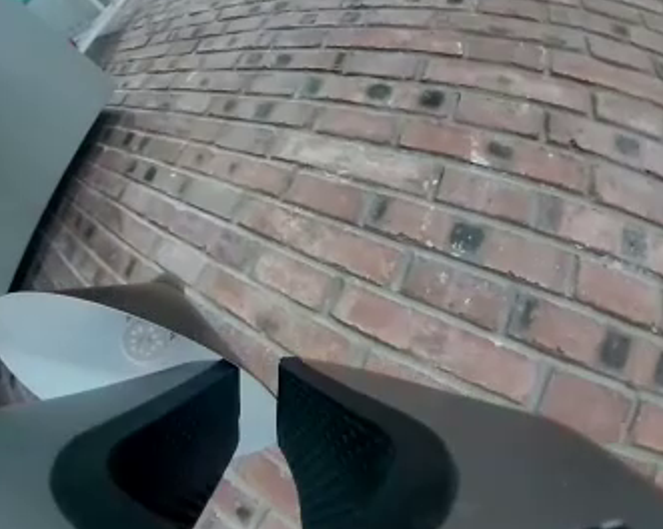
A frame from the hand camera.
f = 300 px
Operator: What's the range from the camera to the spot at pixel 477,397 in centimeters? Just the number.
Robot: 30.2
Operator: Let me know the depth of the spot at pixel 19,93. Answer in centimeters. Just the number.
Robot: 33.7
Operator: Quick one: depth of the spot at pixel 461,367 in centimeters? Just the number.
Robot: 31.2
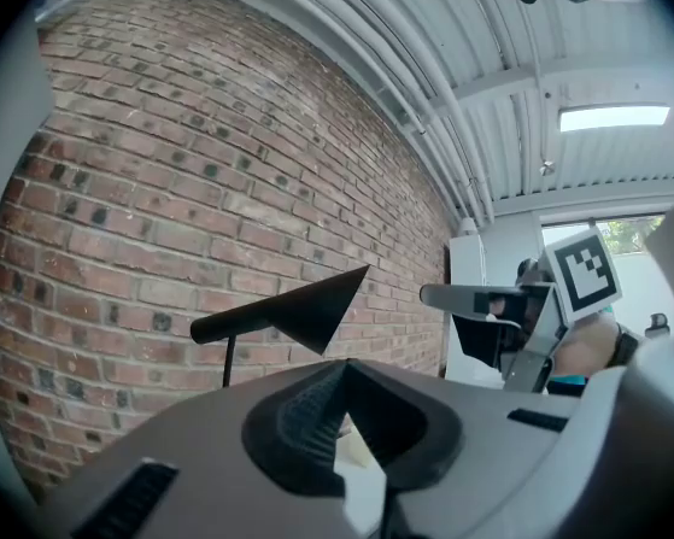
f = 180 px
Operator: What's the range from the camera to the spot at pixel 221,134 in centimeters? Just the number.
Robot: 36.0
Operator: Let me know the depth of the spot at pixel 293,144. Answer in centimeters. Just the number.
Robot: 51.1
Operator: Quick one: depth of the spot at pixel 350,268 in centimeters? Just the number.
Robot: 64.5
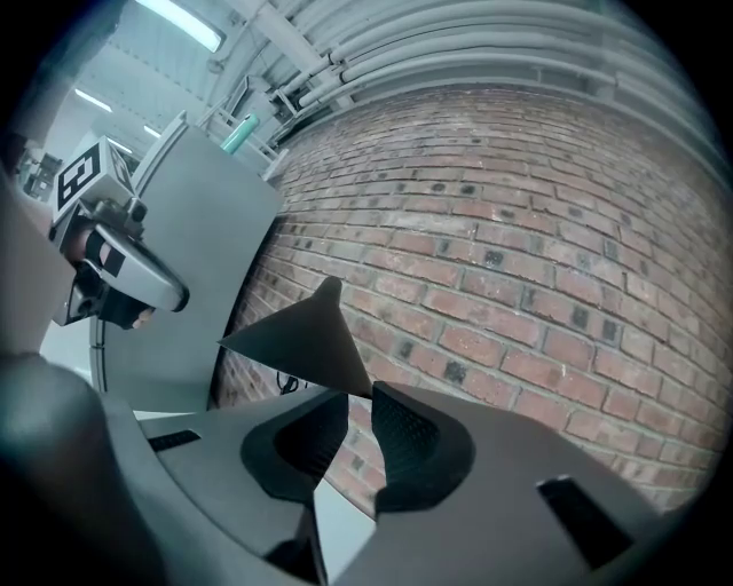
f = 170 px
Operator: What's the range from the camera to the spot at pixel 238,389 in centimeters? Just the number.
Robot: 58.5
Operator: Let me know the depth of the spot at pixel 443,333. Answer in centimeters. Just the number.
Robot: 30.8
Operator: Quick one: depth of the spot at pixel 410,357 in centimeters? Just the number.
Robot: 32.5
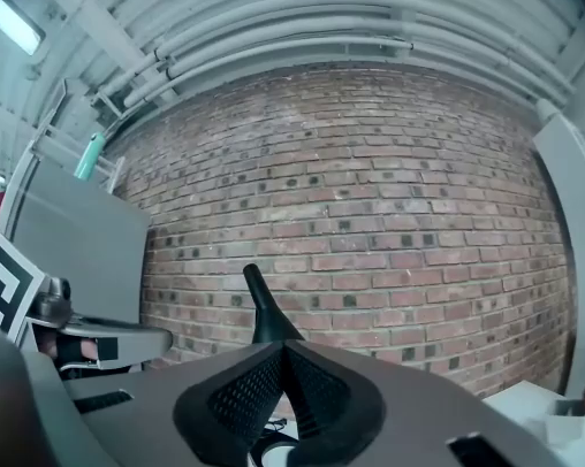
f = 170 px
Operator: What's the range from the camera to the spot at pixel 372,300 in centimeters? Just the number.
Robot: 46.0
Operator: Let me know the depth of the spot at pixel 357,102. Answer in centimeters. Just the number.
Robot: 70.4
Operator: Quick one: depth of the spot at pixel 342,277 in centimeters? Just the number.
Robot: 49.6
